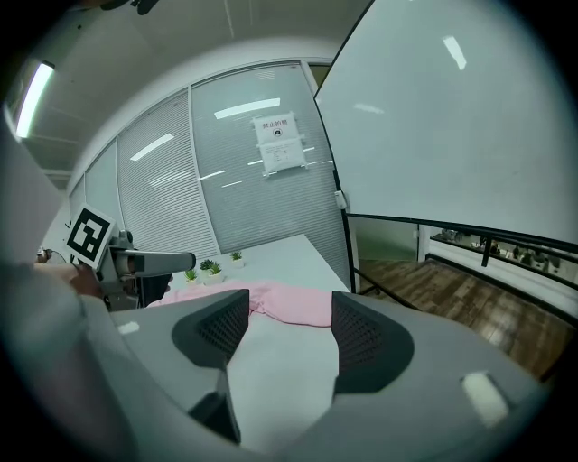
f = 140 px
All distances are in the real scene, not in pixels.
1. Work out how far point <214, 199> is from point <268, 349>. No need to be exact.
approx. 104 cm
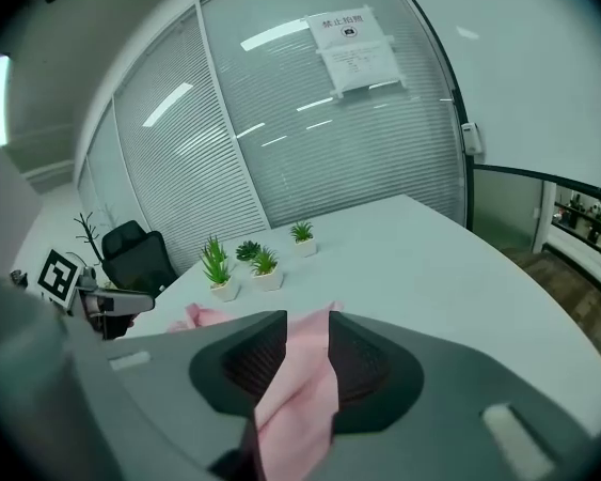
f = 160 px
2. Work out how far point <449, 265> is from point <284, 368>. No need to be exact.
approx. 29 cm
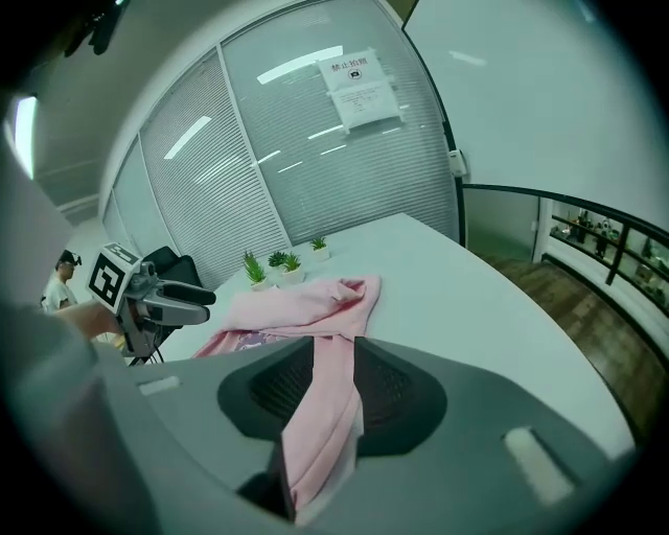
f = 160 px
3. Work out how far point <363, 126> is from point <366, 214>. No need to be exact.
approx. 48 cm
